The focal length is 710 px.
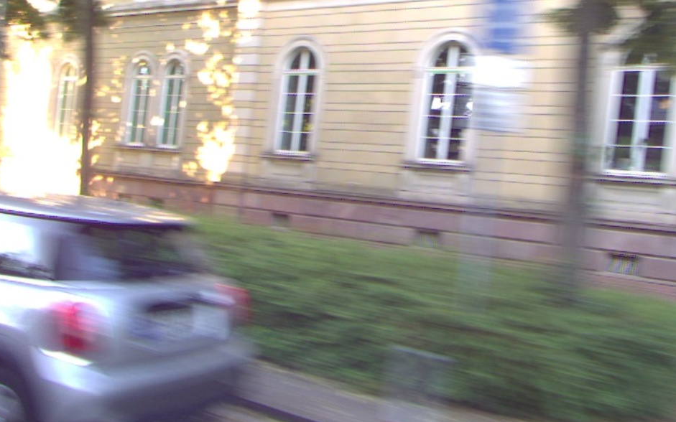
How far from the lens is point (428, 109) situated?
21.0 m

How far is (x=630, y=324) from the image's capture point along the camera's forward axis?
5.90m

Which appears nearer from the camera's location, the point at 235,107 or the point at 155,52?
the point at 235,107

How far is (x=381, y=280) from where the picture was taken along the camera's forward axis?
6.25 m

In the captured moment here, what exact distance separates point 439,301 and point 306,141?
19.7 meters

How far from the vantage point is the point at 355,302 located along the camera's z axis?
20.4 ft

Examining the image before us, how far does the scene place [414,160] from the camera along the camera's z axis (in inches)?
795

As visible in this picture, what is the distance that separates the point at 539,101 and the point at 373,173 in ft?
16.8

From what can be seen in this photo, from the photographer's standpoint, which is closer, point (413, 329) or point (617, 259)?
point (413, 329)

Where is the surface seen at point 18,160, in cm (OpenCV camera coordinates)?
(-1398, -212, 3094)

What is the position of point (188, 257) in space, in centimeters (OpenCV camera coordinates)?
(-97, 29, 458)

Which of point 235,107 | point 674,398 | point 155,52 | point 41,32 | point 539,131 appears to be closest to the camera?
point 674,398

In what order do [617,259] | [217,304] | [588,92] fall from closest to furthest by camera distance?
[217,304] < [588,92] < [617,259]

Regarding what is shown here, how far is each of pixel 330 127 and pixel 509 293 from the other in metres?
16.4

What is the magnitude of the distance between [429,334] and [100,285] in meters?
2.60

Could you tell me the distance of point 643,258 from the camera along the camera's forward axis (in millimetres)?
16689

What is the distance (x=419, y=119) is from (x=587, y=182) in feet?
46.7

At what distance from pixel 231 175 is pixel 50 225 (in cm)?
1995

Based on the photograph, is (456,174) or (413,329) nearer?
(413,329)

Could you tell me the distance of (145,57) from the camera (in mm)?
27238

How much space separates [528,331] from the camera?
5.56 m

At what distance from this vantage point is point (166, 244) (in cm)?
441

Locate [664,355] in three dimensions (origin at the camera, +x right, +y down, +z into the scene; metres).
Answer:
(2.65, 1.14, 5.77)
